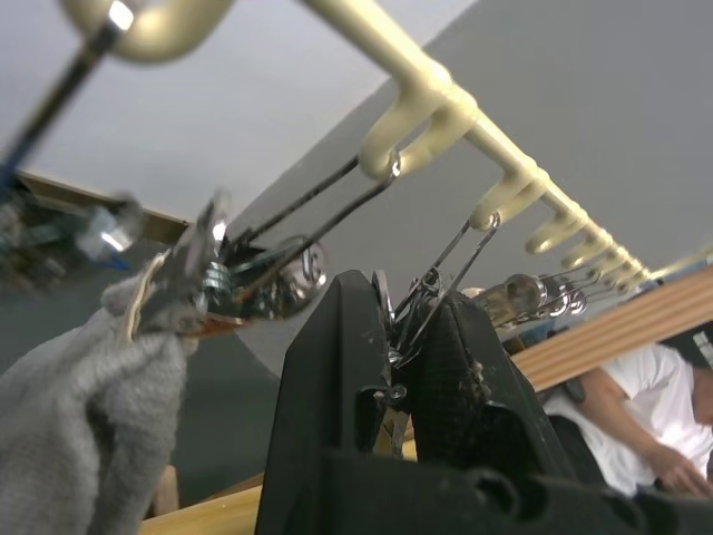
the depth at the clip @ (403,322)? Roughly 8.5 cm from the viewpoint.
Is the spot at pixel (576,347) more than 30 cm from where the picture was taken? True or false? true
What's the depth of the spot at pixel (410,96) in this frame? Depth: 9.2 cm.
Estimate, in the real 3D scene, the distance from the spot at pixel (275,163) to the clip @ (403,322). Around 95.7 cm, point to point.
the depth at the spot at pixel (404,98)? It's 9.4 cm away.
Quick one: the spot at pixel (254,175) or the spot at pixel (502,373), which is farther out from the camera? I'd go with the spot at pixel (254,175).
